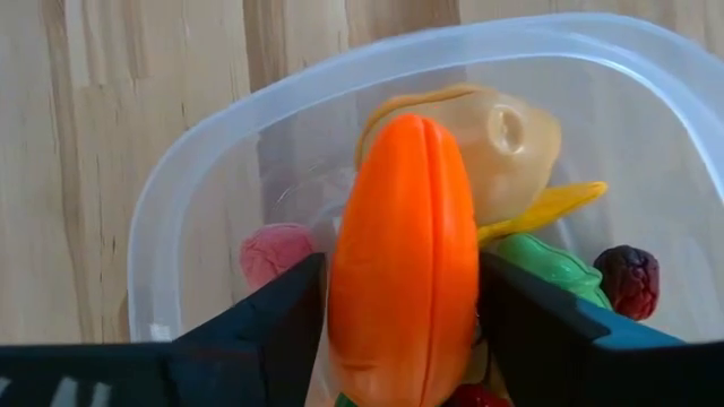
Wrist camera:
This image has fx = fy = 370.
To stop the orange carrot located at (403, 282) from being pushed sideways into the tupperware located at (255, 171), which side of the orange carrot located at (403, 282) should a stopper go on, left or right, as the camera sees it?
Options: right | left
left

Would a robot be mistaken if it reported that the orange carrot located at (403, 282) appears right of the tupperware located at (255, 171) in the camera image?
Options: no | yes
no

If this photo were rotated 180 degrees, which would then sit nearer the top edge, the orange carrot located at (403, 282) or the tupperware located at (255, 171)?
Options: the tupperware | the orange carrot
the orange carrot

